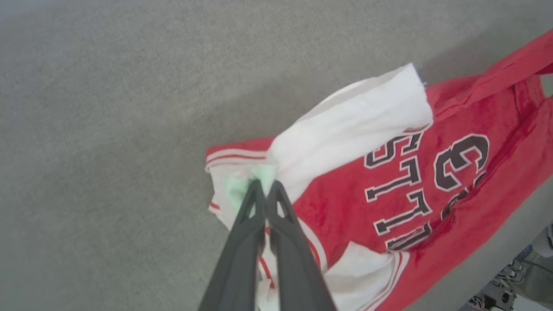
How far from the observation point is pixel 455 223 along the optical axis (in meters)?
0.267

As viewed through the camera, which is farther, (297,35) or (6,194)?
(297,35)

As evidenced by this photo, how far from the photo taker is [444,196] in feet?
0.878

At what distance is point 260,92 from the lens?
24.4 centimetres

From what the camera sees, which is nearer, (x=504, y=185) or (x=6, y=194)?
(x=6, y=194)

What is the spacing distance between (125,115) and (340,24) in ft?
0.873

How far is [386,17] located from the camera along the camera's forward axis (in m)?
0.306

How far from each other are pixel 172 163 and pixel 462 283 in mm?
361

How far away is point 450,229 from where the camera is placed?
0.864 ft

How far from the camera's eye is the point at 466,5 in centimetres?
35.3

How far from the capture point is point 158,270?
0.658 ft

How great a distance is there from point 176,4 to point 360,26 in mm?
223

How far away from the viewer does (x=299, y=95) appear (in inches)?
9.94

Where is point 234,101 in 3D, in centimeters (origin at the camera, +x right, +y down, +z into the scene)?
(-4.4, -5.5, 23.7)

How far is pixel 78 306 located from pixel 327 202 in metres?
0.233

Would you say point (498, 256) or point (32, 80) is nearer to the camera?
point (32, 80)

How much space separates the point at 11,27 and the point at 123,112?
0.502 ft

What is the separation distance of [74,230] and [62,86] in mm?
137

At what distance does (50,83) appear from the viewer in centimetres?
20.9

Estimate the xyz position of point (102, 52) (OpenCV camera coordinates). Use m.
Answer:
(-0.176, -0.104, 0.224)

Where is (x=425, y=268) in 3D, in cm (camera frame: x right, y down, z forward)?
(15.9, 12.1, 25.3)
